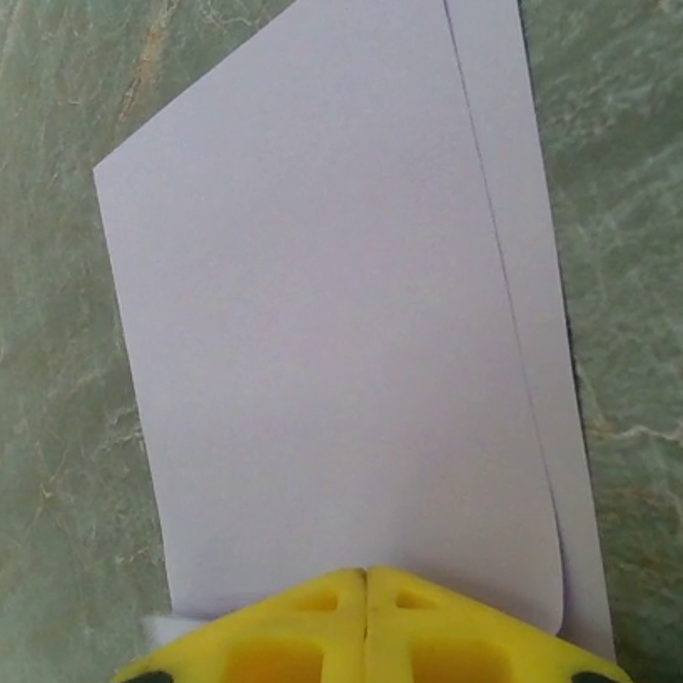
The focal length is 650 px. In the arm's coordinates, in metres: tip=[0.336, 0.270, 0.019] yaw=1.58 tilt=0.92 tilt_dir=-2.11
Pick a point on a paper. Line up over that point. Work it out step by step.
Paper: pixel (333, 328)
Going straight down, the gripper lands at: (401, 591)
Gap right in the picture: about -0.017 m
Gap up in the picture: about 0.040 m
Picture right, in the arm's axes = (cos(yaw), sin(yaw)) = (cos(1.58), sin(1.58)) = (-0.009, 1.000)
Picture up, in the arm's axes = (-sin(yaw), cos(yaw)) = (-1.000, -0.009)
Move = gap right * picture right + gap up * picture up = -0.017 * (-0.009, 1.000) + 0.040 * (-1.000, -0.009) = (-0.040, -0.017) m
Goal = tip + move = (0.336, 0.270) + (-0.040, -0.017) = (0.296, 0.253) m
Length of the move = sqrt((-0.040)^2 + (-0.017)^2) = 0.043 m
Lined up before the move (within 0.02 m)? 0.043 >= 0.02, so no
